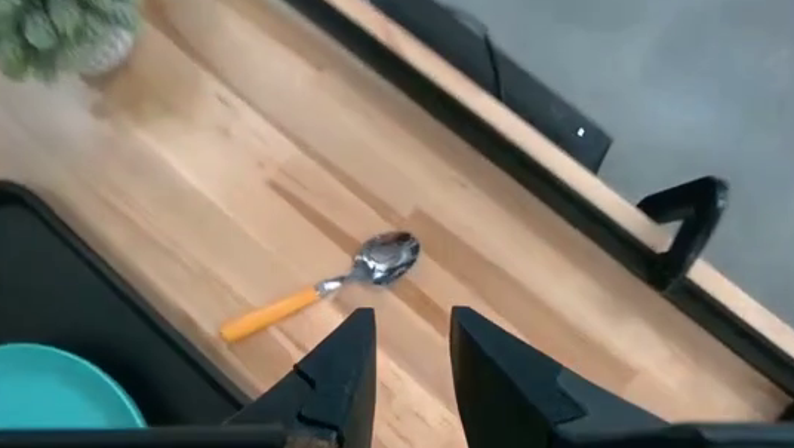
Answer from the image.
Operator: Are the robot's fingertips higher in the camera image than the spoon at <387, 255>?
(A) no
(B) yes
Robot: A
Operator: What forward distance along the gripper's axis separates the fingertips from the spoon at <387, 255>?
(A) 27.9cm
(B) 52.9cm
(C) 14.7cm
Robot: A
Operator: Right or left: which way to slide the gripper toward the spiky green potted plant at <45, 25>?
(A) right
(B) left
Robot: B
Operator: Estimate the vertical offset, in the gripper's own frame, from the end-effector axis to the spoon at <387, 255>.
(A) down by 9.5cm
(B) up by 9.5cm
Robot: A
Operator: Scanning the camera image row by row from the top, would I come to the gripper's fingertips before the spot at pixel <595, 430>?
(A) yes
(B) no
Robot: A
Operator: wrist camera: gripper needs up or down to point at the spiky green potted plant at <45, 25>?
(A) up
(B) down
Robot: A
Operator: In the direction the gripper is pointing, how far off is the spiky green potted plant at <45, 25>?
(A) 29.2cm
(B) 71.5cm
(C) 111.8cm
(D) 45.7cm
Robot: A
